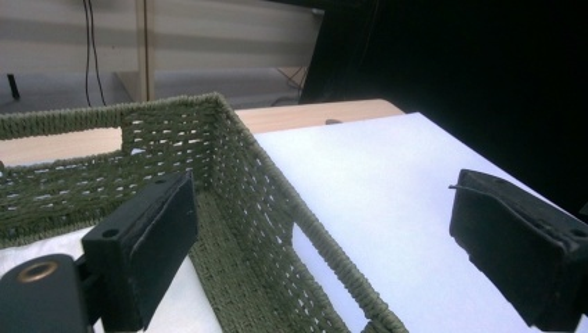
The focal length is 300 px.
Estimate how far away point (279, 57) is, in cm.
175.9
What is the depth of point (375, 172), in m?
0.47
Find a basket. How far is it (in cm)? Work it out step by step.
Location: (186, 133)
Endpoints: (202, 96), (202, 286)
Size in the image = 286 - 96 = 190 px
Physical size: about 16.9 cm
Distance from the camera = focal length * physical size / size in the image = 300 * 16.9 / 190 = 26.7 cm
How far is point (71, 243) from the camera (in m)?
0.25
